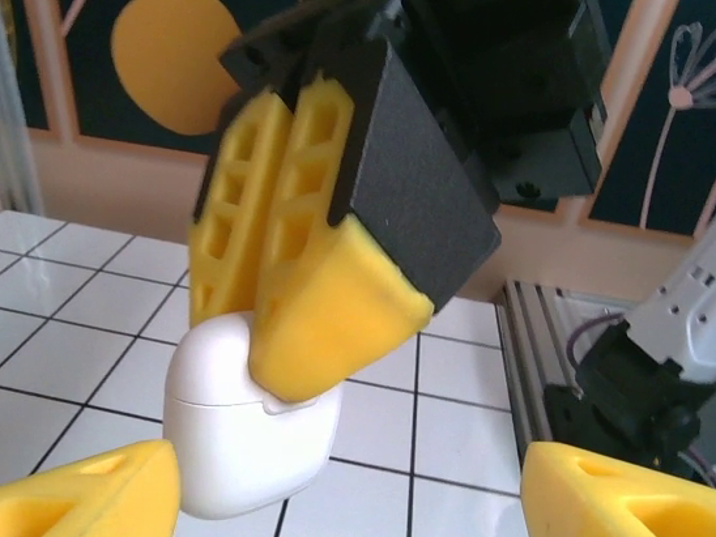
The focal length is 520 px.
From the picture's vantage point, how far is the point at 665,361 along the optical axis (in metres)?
0.372

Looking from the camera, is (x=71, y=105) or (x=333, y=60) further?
(x=71, y=105)

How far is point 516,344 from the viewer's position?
63.0 cm

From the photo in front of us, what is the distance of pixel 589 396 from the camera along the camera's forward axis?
16.46 inches

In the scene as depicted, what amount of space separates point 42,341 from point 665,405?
1.847 ft

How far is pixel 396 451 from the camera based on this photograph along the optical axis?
1.524ft

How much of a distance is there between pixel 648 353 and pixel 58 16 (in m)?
0.736

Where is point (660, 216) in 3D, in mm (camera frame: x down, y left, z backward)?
(-67, -390, -676)

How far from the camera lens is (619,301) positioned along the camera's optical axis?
734 mm

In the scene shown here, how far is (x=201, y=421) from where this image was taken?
0.100m

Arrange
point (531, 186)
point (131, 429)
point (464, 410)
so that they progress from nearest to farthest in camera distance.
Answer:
point (531, 186)
point (131, 429)
point (464, 410)

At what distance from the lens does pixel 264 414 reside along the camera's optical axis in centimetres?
10.7

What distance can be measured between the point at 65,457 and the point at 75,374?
9.8 cm

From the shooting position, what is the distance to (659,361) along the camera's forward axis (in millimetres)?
374

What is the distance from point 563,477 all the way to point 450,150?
0.071 meters

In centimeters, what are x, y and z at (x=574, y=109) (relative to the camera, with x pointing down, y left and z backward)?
(-3.7, -5.0, -12.1)

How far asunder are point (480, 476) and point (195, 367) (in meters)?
0.415

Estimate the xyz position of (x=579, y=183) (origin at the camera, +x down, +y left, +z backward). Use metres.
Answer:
(-0.022, -0.056, -0.133)

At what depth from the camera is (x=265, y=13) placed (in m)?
0.606

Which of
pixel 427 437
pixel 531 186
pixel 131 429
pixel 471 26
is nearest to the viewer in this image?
pixel 471 26

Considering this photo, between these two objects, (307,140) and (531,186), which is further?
(531,186)

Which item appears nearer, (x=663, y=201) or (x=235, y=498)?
(x=235, y=498)
